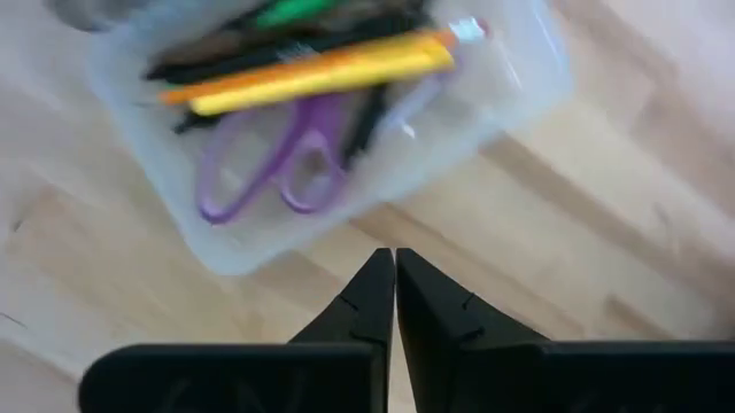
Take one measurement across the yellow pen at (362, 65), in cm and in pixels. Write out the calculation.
True size ≈ 16.9 cm
Edge pixels: (192, 106), (482, 38)
Size in the image = √((482 - 192)² + (106 - 38)²) = 298 px
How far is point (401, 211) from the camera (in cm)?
22.8
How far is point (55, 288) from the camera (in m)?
0.211
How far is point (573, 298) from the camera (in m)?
0.244
